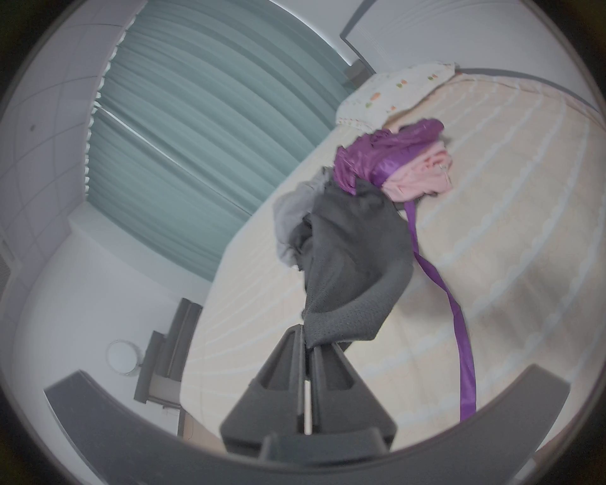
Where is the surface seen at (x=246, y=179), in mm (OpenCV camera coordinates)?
(-556, -632, 1524)

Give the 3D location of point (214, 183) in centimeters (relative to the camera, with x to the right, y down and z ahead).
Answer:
(-91.3, -61.3, 151.2)

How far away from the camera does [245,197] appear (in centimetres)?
165.2

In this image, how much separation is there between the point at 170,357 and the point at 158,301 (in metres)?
0.901

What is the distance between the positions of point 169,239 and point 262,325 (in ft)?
7.766

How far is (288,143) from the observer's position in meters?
1.329

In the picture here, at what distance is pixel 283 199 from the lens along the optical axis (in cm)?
48.1

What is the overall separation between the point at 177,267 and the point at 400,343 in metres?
3.012

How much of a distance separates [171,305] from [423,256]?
121.02 inches

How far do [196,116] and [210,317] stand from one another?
5.339 ft

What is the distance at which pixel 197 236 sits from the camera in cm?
194.9

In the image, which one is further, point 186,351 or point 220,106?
point 186,351

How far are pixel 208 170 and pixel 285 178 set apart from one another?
2.614ft

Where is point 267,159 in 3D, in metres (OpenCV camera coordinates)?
(-0.326, -0.776, 1.416)

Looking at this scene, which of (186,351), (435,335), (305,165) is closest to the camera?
(435,335)

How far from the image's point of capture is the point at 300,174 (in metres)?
0.946

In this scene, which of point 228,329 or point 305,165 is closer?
point 228,329

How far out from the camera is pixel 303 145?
1349 millimetres

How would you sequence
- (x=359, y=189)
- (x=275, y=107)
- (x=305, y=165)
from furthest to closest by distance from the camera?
1. (x=275, y=107)
2. (x=305, y=165)
3. (x=359, y=189)

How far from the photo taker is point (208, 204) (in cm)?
165.9

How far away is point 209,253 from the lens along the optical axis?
7.079 ft

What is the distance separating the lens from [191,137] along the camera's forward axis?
1.180 metres
